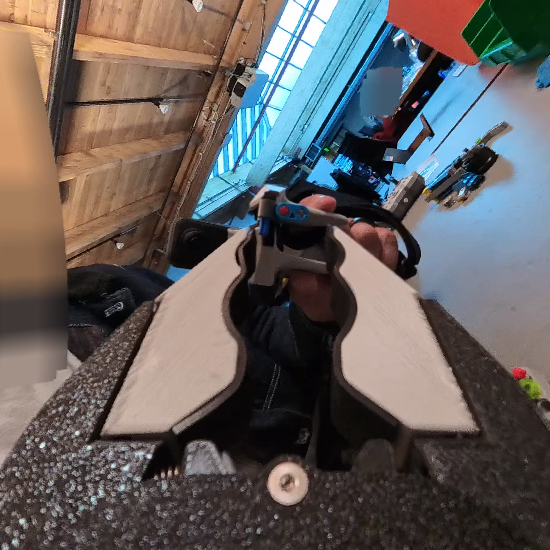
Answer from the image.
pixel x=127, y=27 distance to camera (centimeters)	354.5
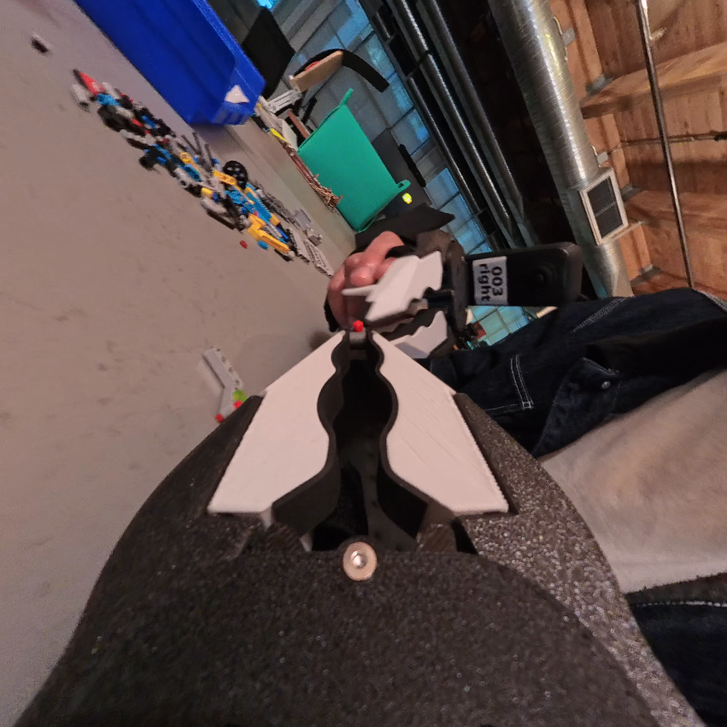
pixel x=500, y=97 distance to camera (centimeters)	414.4
